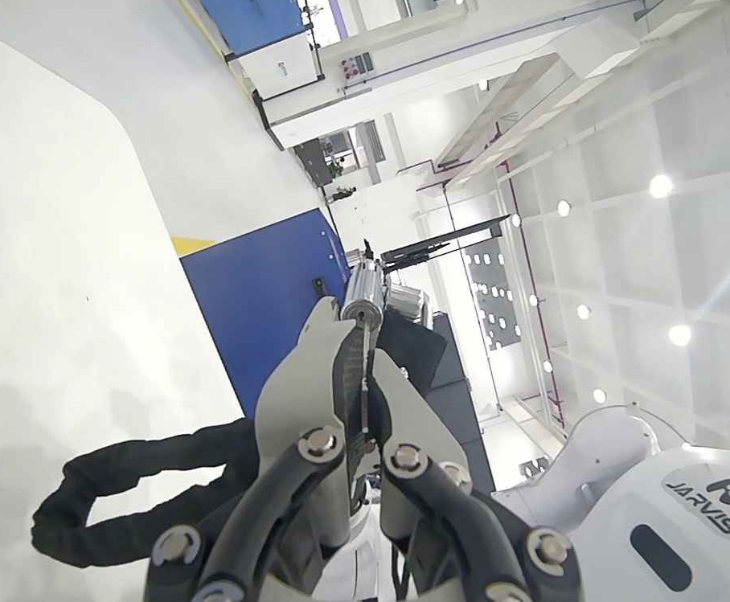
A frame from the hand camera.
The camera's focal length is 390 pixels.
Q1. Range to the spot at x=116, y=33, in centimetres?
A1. roughly 212.7 cm

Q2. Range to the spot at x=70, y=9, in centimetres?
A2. roughly 172.5 cm

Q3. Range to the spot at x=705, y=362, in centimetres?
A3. roughly 429.4 cm

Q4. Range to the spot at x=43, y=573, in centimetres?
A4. roughly 20.5 cm

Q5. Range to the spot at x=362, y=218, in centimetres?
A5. roughly 725.7 cm

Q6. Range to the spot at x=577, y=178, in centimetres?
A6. roughly 605.6 cm

